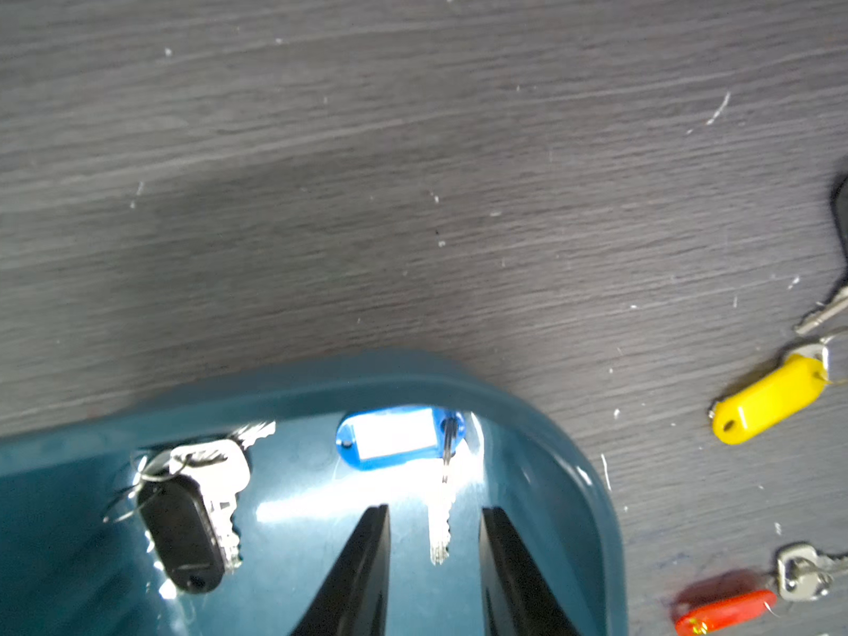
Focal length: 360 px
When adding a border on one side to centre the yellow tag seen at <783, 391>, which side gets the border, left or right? right
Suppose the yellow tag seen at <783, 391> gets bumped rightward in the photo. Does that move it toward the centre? no
